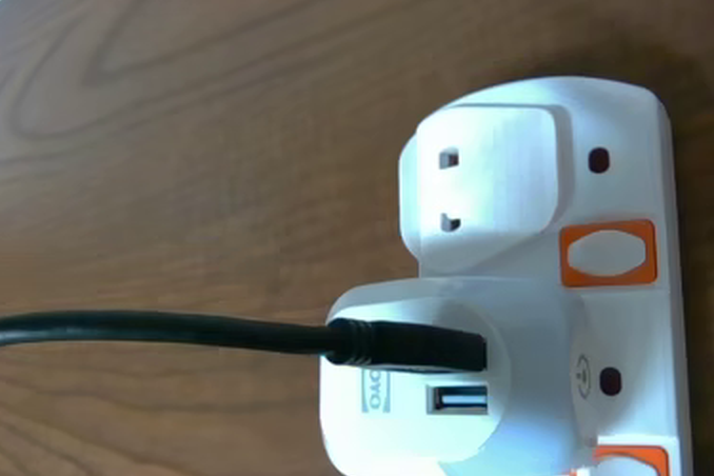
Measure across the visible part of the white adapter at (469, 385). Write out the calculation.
Physical size ≈ 8.7 cm
Edges: (322, 393), (683, 374)
Size in the image = sqrt((683 - 322)^2 + (393 - 374)^2) = 361 px
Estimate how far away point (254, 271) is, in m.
0.264
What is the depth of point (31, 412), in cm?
38.1
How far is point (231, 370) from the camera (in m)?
0.268
